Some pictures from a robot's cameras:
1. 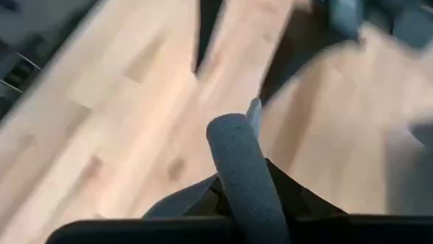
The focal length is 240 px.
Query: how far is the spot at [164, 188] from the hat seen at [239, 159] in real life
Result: 0.301 meters
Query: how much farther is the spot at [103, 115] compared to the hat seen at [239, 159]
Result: 0.305 meters
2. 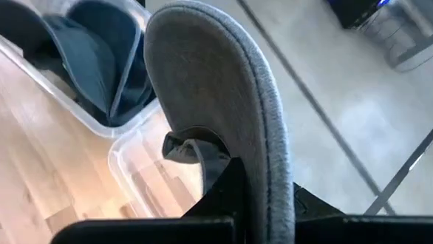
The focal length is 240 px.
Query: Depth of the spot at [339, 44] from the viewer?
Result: 2.261 meters
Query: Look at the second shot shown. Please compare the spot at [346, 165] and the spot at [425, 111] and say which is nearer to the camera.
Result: the spot at [346, 165]
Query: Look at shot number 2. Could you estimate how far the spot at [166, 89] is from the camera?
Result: 0.154 meters
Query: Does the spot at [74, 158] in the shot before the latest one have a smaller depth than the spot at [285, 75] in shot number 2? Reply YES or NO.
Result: YES
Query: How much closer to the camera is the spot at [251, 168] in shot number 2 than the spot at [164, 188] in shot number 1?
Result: 0.258 meters
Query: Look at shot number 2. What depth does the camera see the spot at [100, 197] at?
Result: 0.402 meters
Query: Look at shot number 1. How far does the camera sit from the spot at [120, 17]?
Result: 0.421 meters
